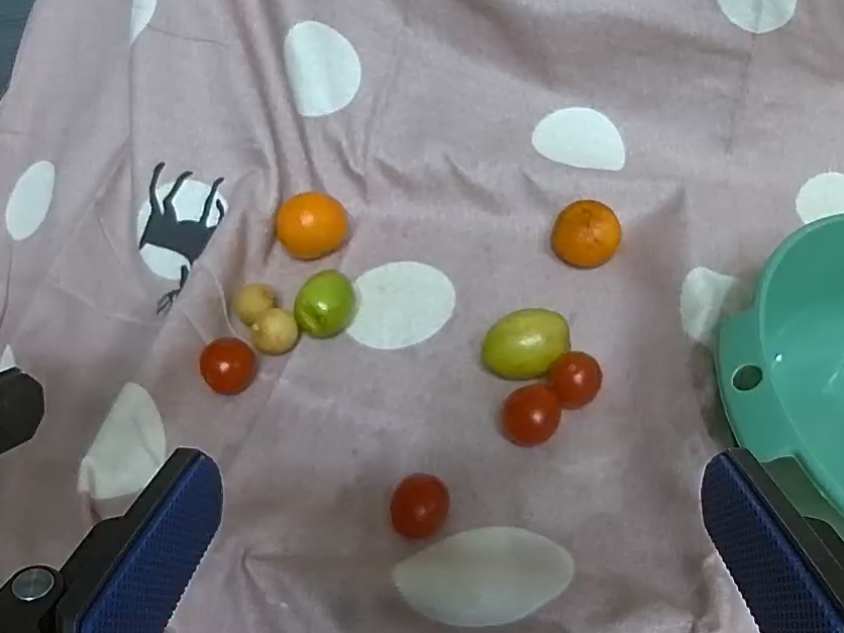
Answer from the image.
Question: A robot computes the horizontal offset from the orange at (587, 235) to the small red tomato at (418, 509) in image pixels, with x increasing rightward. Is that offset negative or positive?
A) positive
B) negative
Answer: B

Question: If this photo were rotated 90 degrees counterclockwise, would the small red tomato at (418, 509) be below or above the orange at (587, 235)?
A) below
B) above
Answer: A

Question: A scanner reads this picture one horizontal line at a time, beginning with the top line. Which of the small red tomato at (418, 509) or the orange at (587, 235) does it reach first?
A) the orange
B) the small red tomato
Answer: A

